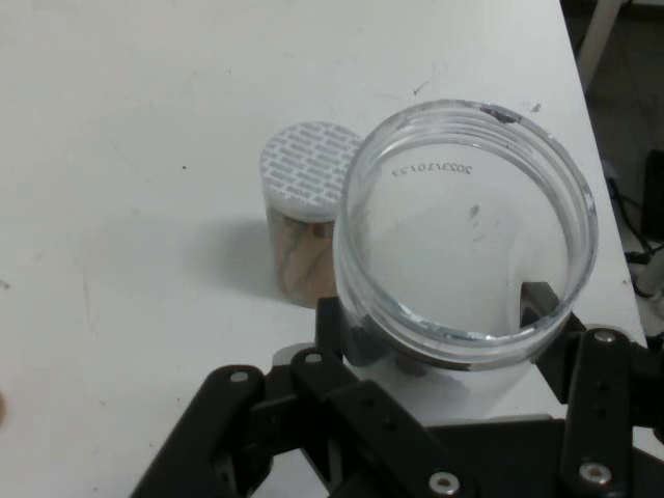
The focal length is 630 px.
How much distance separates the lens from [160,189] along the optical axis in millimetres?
492

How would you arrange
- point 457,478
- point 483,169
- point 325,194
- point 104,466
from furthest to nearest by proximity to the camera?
point 104,466 > point 325,194 > point 483,169 > point 457,478

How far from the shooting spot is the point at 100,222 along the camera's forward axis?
0.474 m

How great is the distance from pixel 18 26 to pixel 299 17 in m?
0.267

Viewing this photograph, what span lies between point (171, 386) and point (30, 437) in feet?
0.284

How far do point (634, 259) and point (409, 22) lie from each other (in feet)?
2.331

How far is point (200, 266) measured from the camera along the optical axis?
0.453 m

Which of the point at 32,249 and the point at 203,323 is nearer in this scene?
the point at 203,323

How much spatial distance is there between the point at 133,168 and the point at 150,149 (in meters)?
0.023

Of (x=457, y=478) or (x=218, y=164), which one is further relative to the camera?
(x=218, y=164)

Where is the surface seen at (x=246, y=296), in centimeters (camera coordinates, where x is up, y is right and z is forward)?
(-3.3, -6.1, 43.9)

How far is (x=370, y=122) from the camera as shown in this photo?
0.534 metres

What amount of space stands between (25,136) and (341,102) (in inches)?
10.42

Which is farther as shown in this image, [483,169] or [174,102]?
[174,102]

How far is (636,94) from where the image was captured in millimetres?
1327

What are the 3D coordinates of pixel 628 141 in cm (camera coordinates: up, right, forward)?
(21.4, 58.7, 126.1)

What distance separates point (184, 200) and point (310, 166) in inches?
6.64

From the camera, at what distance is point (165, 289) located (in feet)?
1.449

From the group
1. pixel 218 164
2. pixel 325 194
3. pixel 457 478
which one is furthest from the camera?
pixel 218 164

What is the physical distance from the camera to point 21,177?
0.497 metres

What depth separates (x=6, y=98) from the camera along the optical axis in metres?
0.547

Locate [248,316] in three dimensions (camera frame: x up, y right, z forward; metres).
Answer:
(-0.047, -0.058, 0.430)

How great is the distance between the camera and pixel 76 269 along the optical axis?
1.479 feet
